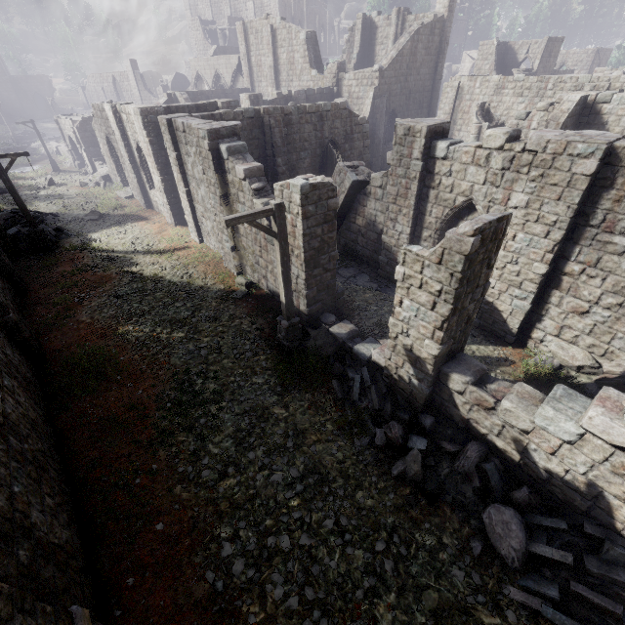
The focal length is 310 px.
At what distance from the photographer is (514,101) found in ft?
74.1

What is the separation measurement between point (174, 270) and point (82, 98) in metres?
64.0

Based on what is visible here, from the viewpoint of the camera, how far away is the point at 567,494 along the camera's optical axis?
5.78m

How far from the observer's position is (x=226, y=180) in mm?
11852

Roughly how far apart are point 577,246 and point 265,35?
38.9m

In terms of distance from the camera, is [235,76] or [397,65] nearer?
[397,65]

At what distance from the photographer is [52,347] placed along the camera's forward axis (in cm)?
1055

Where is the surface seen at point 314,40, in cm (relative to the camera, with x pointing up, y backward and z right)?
(2699, -3102, 24)

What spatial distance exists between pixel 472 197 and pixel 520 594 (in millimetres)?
9722

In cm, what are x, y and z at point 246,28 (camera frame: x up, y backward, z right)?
(3169, -3491, -736)

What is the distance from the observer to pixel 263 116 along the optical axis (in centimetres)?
1644

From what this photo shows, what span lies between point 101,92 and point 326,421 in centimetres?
7017

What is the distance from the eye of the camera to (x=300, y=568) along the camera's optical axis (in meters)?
5.61

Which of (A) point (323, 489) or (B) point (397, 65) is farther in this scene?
(B) point (397, 65)

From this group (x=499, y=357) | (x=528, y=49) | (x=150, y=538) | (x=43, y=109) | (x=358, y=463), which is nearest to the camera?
(x=150, y=538)

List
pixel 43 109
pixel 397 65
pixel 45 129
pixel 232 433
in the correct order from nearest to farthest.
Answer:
pixel 232 433
pixel 397 65
pixel 45 129
pixel 43 109

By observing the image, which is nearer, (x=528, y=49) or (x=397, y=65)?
(x=397, y=65)

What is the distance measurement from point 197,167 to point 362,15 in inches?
1327

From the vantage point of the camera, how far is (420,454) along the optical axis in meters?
6.76

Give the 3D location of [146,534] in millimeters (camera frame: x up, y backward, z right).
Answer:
(-4291, -6035, -3197)

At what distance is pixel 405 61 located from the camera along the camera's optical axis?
28.0 meters

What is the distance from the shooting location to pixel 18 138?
42.2 metres

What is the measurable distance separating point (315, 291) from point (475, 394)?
5.46 metres
